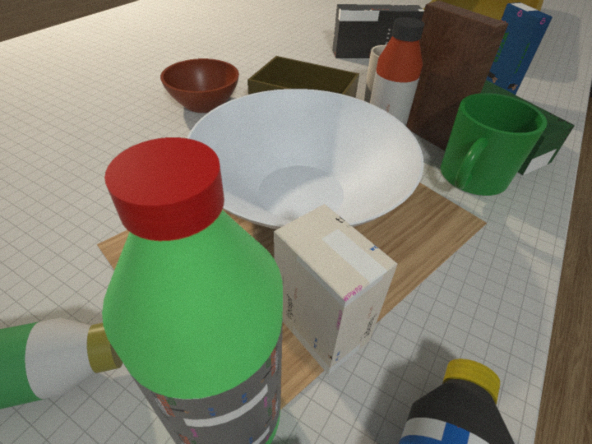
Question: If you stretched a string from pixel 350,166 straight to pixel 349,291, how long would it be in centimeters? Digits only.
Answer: 22.0

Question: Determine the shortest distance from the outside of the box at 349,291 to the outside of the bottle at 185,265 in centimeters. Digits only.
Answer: 3.2

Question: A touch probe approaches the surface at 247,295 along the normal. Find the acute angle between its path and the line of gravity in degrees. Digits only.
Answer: 62

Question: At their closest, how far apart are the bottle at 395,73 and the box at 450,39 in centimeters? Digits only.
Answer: 0.6

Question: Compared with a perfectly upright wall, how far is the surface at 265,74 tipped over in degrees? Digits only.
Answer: 0

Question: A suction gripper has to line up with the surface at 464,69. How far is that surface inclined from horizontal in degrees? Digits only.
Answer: 90

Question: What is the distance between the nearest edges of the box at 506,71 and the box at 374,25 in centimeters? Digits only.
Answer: 13.0

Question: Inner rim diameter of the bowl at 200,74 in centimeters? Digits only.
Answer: 9.0

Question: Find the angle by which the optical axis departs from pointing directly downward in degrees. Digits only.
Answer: 45

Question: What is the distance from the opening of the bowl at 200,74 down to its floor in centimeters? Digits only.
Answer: 3.6

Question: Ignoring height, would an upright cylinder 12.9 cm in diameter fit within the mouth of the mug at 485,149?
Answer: nope

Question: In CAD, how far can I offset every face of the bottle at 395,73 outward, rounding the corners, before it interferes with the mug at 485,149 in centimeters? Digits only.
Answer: 5.5

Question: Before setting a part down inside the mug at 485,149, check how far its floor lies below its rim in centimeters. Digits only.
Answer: 7.2

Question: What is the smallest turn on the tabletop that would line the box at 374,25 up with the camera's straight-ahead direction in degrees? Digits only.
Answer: 83

